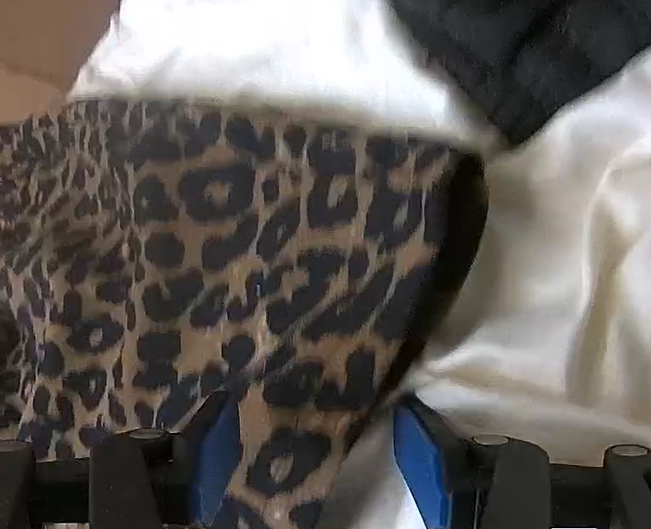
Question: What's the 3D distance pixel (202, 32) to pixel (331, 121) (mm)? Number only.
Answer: 132

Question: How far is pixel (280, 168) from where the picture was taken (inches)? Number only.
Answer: 8.2

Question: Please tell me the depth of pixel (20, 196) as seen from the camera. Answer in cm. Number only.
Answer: 39.4

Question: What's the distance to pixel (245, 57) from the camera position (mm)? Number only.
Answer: 261

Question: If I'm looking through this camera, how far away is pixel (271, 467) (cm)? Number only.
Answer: 16.4

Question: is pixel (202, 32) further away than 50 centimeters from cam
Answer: No

